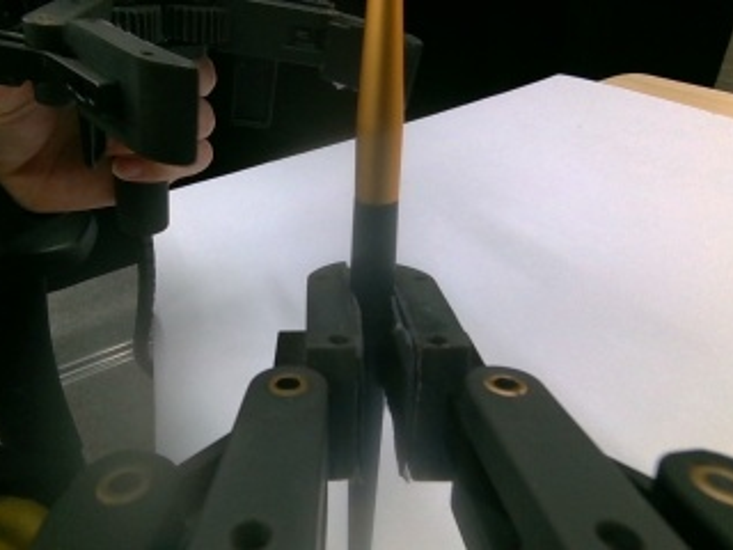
From the lens, the brush at (379, 104) is about 8.1 cm away.
From the viewpoint of this photo, point (120, 51) is 10.4 cm away.
Of point (170, 420) and point (724, 425), the lower depth value goes to point (724, 425).
The camera sees point (117, 344) at a depth of 138.0 cm.
Looking at point (525, 186) and point (390, 69), the one further back is point (525, 186).
Relative to the camera, point (676, 108) sits at a depth of 47.9 cm.
The vector from the brush at (379, 104) to point (724, 425) has a length of 22.5 cm.
